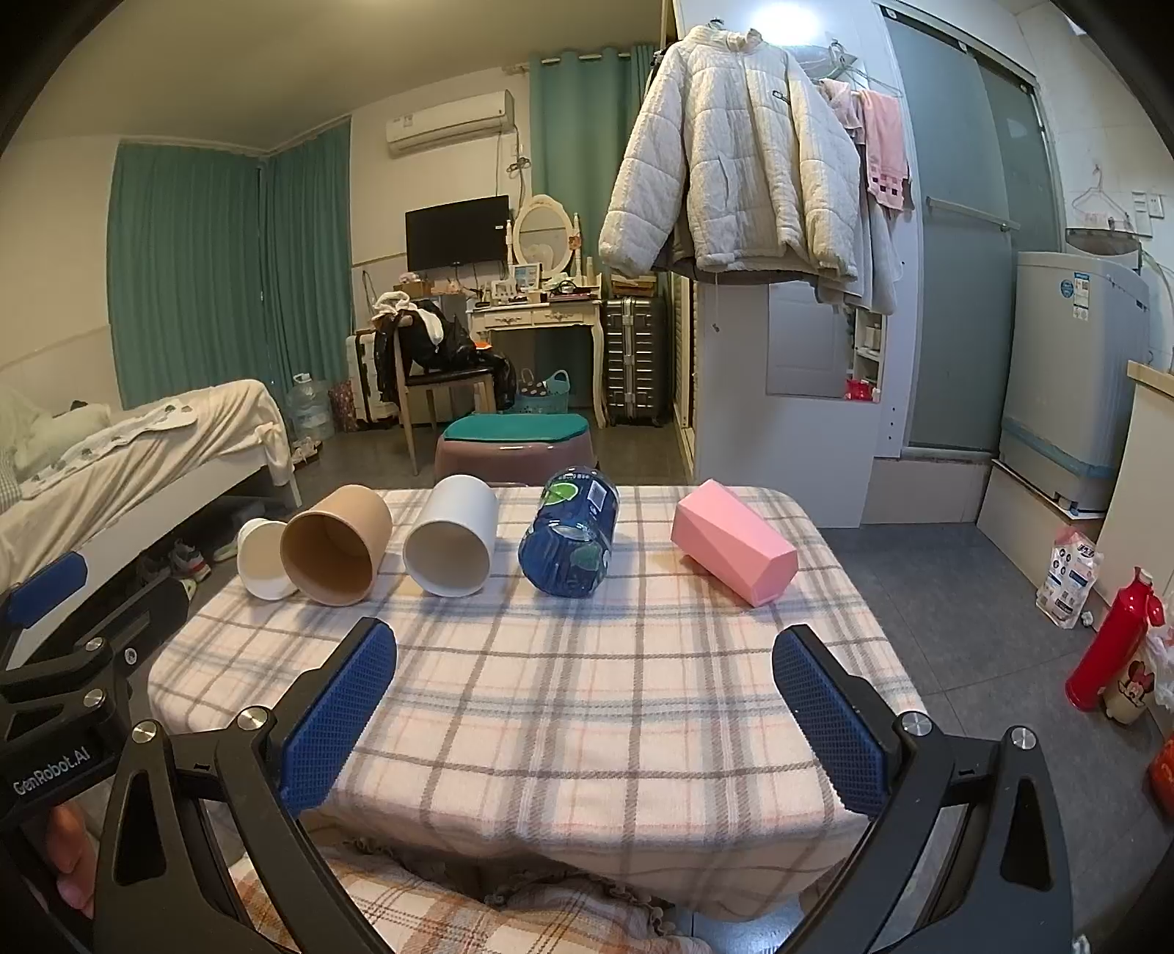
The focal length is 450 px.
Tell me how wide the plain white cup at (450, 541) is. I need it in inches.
2.5 inches
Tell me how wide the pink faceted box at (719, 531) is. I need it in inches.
2.2 inches
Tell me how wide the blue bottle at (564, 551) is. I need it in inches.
2.4 inches
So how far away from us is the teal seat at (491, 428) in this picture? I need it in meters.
0.941 meters
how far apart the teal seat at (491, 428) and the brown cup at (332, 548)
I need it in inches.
23.1 inches
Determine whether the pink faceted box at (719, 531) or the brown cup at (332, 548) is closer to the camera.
the pink faceted box
